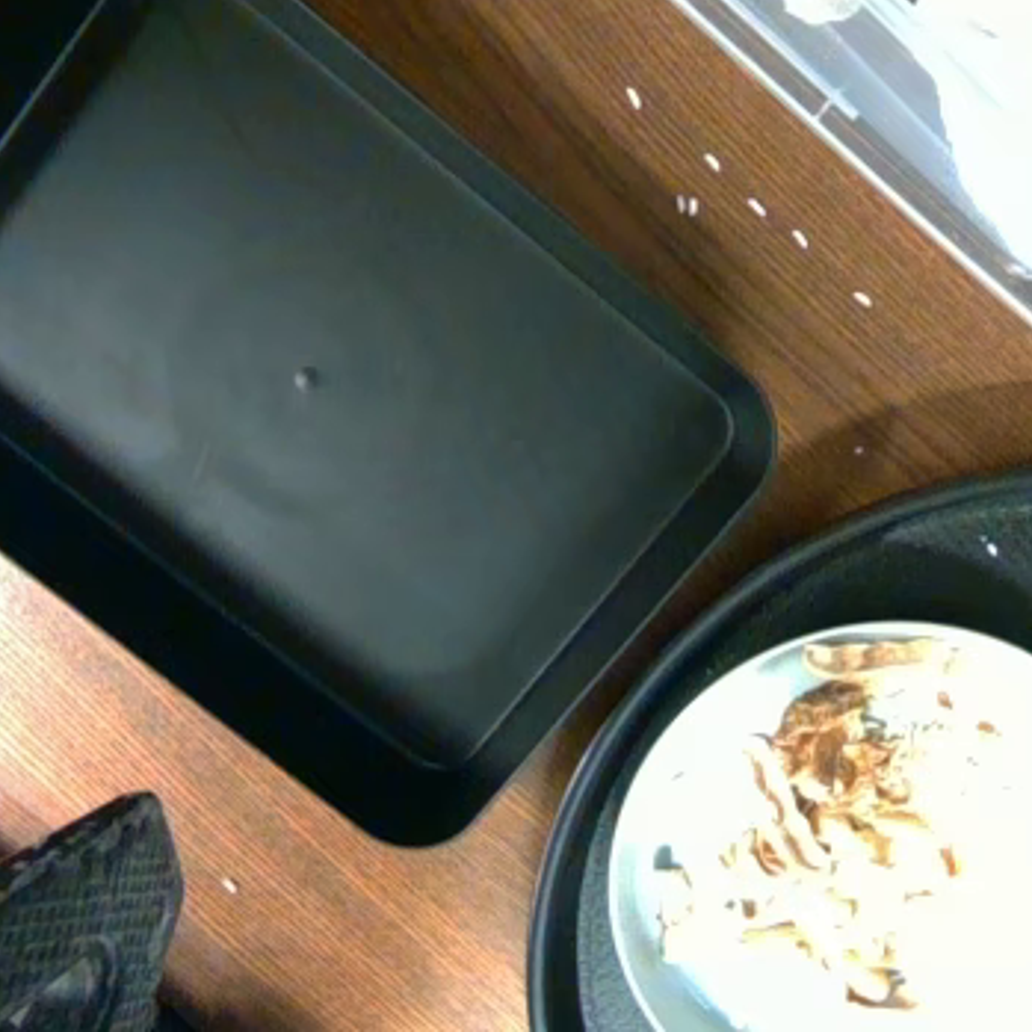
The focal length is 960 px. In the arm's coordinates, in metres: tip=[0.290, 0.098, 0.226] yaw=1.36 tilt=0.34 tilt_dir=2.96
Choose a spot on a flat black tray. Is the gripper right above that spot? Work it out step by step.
Flat black tray: pixel (297, 385)
Going straight down, the gripper lands at: (653, 524)
Gap right in the image ≈ -0.122 m
Gap up in the image ≈ 0.045 m
Image right, in the arm's axes = (cos(yaw), sin(yaw)) = (cos(1.36), sin(1.36)) = (0.209, 0.978)
Image up, in the arm's axes = (-sin(yaw), cos(yaw)) = (-0.978, 0.209)
Move = gap right × image right + gap up × image up = -0.122 × (0.209, 0.978) + 0.045 × (-0.978, 0.209) = (-0.070, -0.110) m
Target = tip + move = (0.290, 0.098) + (-0.070, -0.110) = (0.220, -0.012) m
Distance to move = √((-0.070)² + (-0.110)²) = 0.130 m
Lined up (within 0.02 m)? 0.130 ≥ 0.02, so no
